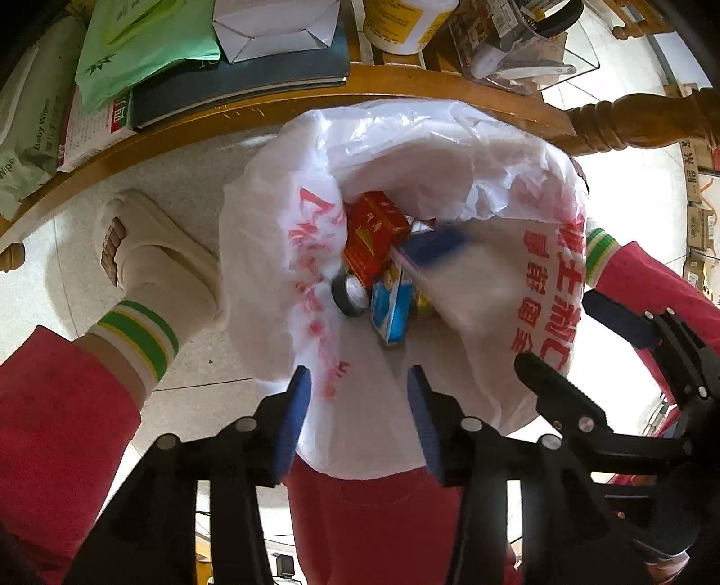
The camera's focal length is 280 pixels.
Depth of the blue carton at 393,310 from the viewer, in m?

0.282

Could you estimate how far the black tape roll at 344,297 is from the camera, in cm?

29.4

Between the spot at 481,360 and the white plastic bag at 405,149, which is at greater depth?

spot at 481,360

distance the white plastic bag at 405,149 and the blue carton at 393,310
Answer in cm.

17.9

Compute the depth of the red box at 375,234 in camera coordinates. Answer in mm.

254

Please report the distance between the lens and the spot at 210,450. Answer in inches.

2.7

